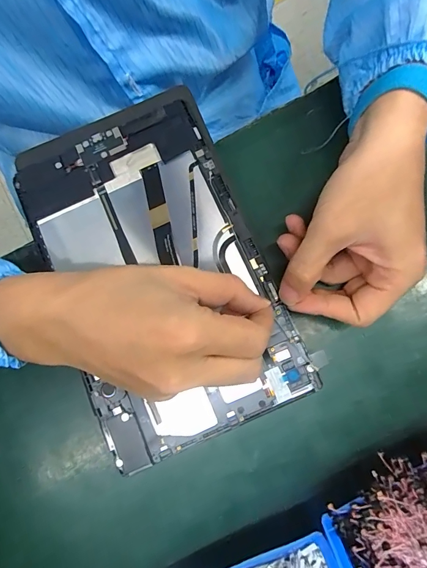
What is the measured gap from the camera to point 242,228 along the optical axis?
0.858 ft

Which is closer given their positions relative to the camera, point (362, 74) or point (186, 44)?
point (362, 74)

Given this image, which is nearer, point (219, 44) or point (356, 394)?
point (356, 394)

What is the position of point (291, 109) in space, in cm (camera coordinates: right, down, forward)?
(6.5, -14.5, 29.9)

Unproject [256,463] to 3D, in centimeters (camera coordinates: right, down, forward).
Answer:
(3.1, 13.0, 26.1)

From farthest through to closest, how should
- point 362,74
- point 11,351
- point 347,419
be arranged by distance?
point 347,419 > point 362,74 > point 11,351

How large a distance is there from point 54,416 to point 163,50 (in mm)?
307

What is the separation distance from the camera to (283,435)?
26.3cm

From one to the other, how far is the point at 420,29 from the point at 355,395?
23.2 cm

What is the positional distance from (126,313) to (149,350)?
0.02 meters

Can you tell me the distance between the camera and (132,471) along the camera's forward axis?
0.24 meters

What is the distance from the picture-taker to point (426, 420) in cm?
25.6

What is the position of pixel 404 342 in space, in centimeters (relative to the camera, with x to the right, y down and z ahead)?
(13.8, 4.3, 26.1)

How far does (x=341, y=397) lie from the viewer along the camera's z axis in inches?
10.16

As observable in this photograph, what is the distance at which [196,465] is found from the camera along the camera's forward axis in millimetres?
266

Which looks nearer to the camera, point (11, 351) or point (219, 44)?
point (11, 351)

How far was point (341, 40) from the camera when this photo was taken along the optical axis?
0.27 metres

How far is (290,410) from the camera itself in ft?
0.87

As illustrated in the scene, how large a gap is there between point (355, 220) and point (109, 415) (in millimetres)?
202

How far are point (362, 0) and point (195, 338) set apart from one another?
268 mm

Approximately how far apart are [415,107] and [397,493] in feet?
0.72

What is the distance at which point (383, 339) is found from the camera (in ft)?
0.86

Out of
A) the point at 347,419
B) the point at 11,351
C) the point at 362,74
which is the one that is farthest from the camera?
the point at 347,419
